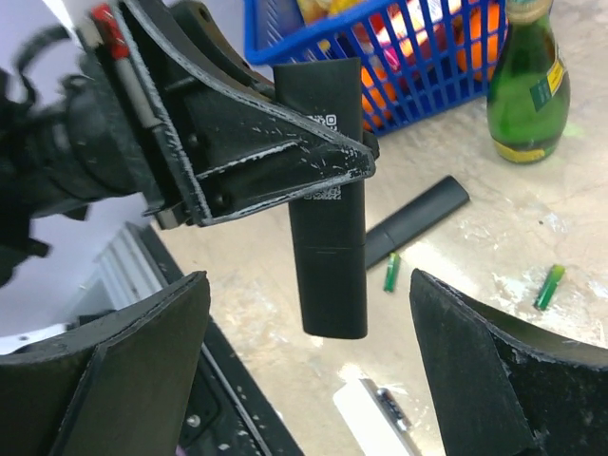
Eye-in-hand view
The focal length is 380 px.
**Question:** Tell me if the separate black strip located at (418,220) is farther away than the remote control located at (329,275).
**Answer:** yes

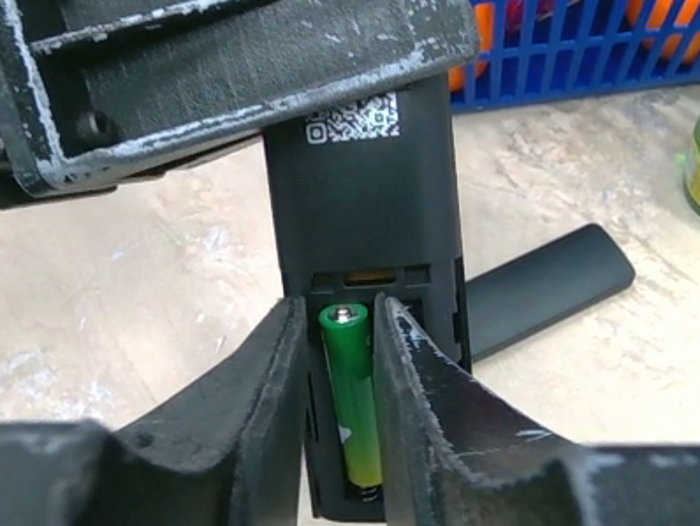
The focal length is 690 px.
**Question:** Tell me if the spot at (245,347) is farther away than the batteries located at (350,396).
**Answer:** no

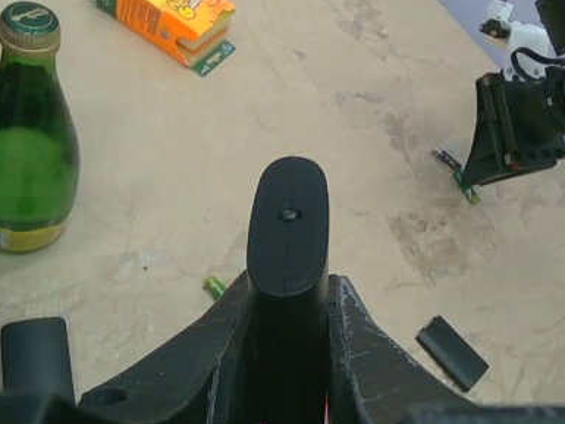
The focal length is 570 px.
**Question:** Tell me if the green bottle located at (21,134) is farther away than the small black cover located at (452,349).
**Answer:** no

